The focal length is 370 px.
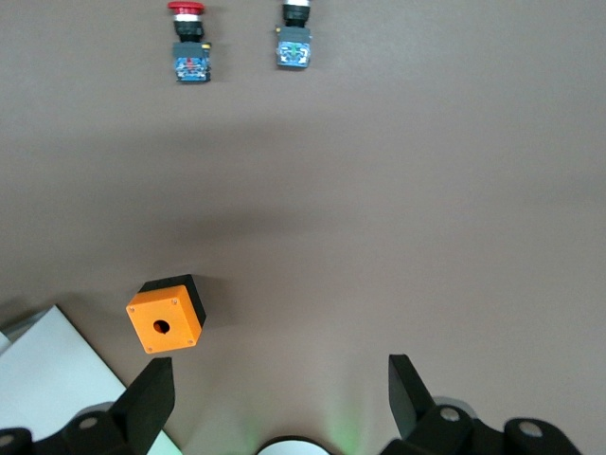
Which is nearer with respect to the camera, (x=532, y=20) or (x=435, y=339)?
(x=532, y=20)

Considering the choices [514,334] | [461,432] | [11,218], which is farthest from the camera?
[514,334]

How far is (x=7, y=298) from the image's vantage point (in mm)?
532

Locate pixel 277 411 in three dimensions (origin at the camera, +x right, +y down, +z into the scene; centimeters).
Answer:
(-4.7, 31.3, 62.5)

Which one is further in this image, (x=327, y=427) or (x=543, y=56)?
(x=327, y=427)

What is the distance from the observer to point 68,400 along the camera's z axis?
1.595ft

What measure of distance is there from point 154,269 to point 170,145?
18.0 centimetres

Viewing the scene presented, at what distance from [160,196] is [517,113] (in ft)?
1.515

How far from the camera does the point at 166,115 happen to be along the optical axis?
44.1 centimetres

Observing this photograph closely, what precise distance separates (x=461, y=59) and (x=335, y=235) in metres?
0.262

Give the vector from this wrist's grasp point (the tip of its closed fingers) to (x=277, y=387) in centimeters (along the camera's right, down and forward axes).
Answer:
(-3.4, 20.2, 44.1)

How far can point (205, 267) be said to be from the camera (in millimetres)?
520

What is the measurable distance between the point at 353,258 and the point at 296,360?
0.653 ft

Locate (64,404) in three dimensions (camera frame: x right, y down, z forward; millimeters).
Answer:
(-318, 231, 480)

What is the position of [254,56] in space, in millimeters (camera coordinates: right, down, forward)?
(-58, -198, 418)

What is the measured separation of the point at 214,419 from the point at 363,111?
0.557 metres

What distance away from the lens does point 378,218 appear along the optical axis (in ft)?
1.624

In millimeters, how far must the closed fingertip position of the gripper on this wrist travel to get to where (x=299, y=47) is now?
341

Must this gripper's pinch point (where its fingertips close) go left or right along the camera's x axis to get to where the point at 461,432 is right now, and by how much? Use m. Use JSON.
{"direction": "right", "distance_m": 0.052}

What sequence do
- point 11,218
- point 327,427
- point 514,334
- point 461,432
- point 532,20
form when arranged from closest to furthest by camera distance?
1. point 461,432
2. point 532,20
3. point 11,218
4. point 514,334
5. point 327,427

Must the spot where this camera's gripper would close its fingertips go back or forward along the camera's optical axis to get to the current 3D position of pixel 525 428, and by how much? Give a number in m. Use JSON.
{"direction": "back", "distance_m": 0.069}

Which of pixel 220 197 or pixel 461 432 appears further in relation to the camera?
pixel 220 197

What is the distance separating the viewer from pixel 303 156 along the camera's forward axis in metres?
0.463

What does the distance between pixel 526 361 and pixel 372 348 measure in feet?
0.842

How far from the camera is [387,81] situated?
430 mm

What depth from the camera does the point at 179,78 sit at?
1.320 ft

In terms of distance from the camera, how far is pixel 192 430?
2.099 feet
